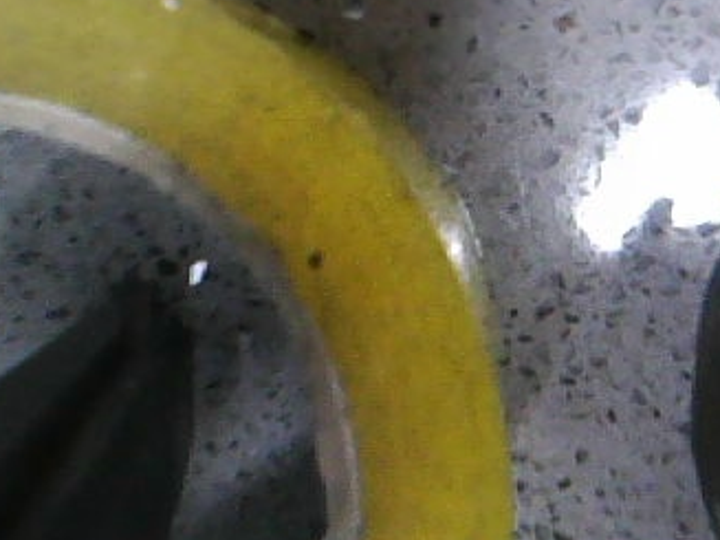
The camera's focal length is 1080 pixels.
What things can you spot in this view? A yellow ring that looks like a roll of tape, a speckled grey surface, a small white fleck, and dark shapes that are probably gripper parts.
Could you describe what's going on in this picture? A curved yellow band with a pale inner rim, which looks like part of a roll of tape, rests on a grey speckled surface. Dark shapes, probably parts of the gripper, show at the lower left and the right edge. A bright patch of glare shines on the surface at the upper right.
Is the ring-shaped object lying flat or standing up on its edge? Lying flat
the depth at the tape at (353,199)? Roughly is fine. 10 centimeters
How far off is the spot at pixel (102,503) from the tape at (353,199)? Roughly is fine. 3 centimeters
